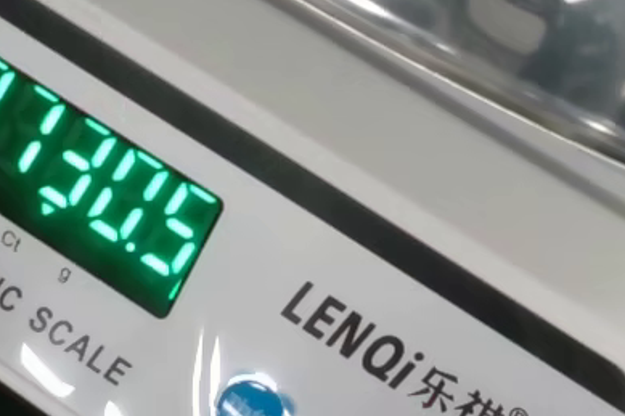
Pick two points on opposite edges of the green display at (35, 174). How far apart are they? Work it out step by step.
True size ≈ 2.5 cm
Edges: (8, 217), (77, 110)
Apparent size = √((77 - 8)² + (217 - 110)²) = 127 px
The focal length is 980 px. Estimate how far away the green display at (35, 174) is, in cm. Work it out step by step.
Depth = focal length · true size / apparent size = 980 · 2.5 / 127 = 19.3 cm
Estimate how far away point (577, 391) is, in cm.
16.2
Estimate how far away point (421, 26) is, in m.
0.162
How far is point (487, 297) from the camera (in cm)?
16.5
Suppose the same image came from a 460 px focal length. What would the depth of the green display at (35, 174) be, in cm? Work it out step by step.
Depth = focal length · true size / apparent size = 460 · 2.5 / 127 = 9.1 cm
